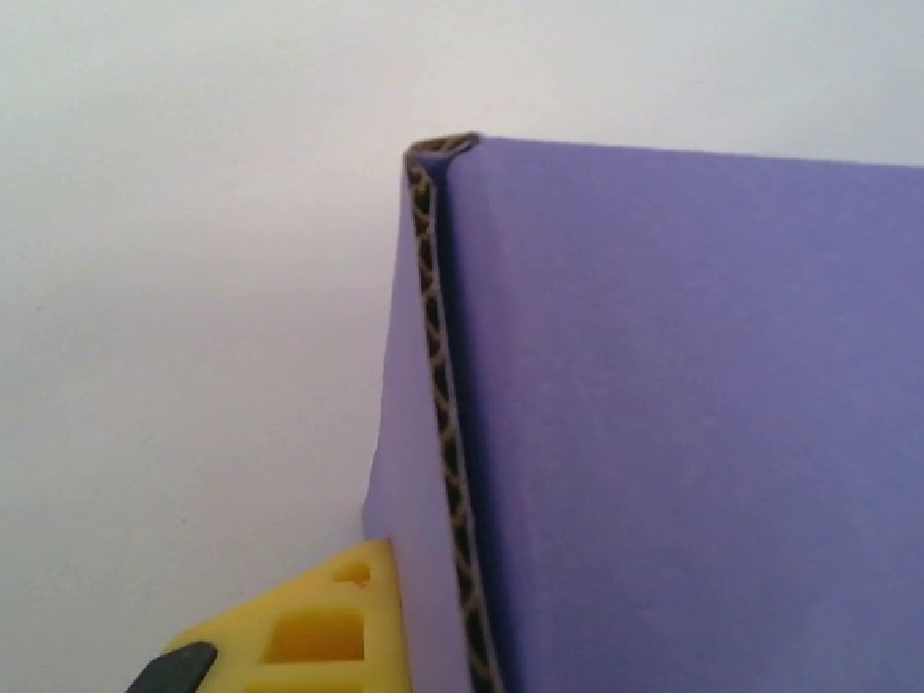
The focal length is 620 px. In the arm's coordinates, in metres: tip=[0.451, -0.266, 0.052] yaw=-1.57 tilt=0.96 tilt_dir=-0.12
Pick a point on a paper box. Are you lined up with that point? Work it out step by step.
Paper box: at (655, 424)
Spot straight below the gripper: (432, 579)
Offset right in the picture ≈ 0.016 m
Offset up in the picture ≈ 0.009 m
Picture right, in the arm's axes = (cos(yaw), sin(yaw)) = (cos(-1.57), sin(-1.57)) = (0.001, -1.000)
Picture up, in the arm's axes = (-sin(yaw), cos(yaw)) = (1.000, 0.001)
Move = offset right × picture right + offset up × picture up = 0.016 × (0.001, -1.000) + 0.009 × (1.000, 0.001) = (0.009, -0.016) m
Target = tip + move = (0.451, -0.266) + (0.009, -0.016) = (0.460, -0.282) m
Length of the move = √(0.009² + (-0.016)²) = 0.018 m
Lined up (within 0.02 m)? 0.018 < 0.02, so yes
